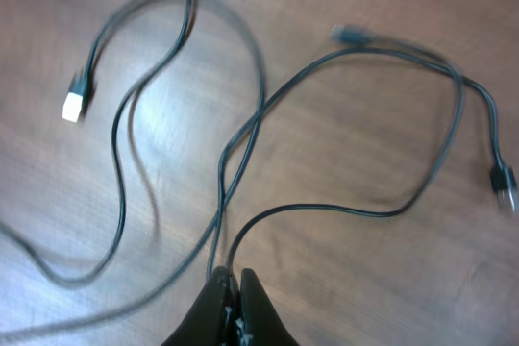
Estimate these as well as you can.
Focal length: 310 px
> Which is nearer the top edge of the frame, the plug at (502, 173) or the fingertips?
The plug at (502, 173).
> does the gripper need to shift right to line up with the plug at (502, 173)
Yes
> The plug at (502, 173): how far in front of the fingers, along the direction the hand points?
Approx. 12.6cm.
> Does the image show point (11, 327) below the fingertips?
Yes.
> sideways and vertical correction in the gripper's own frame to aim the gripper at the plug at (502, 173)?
18.8cm to the right, 2.3cm down.
